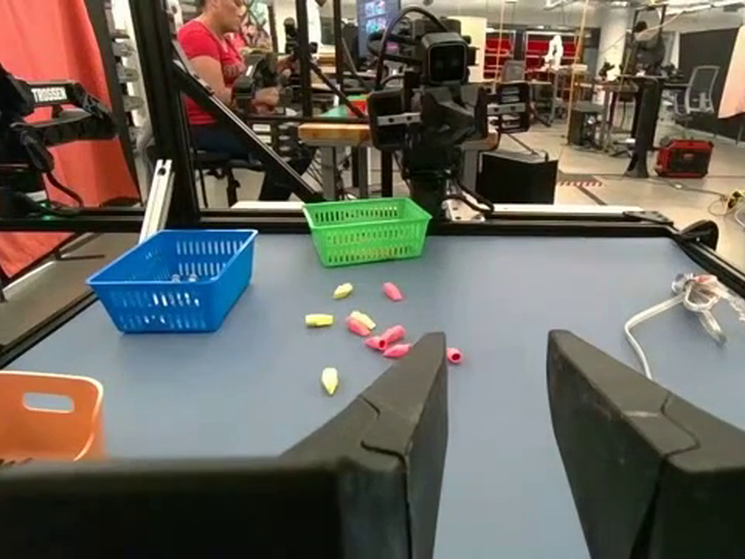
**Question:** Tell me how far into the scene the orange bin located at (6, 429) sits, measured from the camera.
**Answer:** roughly 305 mm

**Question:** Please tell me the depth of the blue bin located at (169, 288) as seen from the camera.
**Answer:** roughly 443 mm

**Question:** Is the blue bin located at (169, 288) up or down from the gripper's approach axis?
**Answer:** down

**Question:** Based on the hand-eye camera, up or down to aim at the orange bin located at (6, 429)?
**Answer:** down

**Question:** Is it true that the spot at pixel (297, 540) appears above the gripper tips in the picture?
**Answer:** no

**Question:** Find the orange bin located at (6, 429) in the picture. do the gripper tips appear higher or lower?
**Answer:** higher

